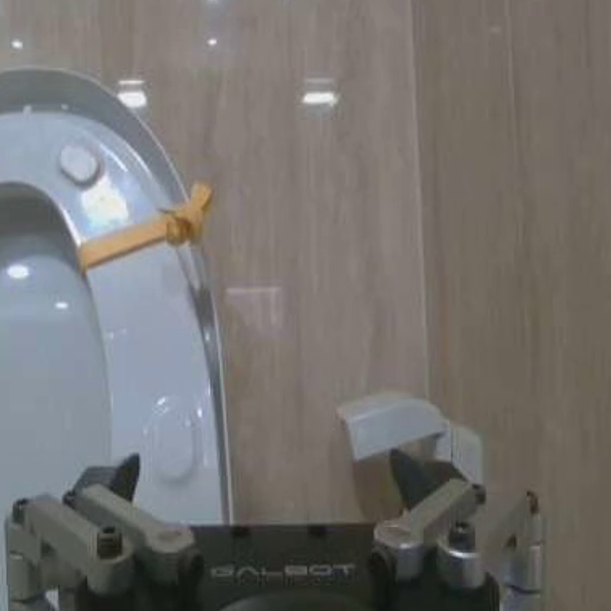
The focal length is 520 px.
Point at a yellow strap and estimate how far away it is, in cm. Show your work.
Pixel: (180, 227)
Edges: (86, 271), (209, 205)
Apparent size = √((209 - 86)² + (271 - 205)²) = 140 px
True size ≈ 10.7 cm
Depth = focal length × true size / apparent size = 520 × 10.7 / 140 = 39.7 cm
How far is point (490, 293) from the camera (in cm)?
60.3
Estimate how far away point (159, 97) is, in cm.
74.8
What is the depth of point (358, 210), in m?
0.731
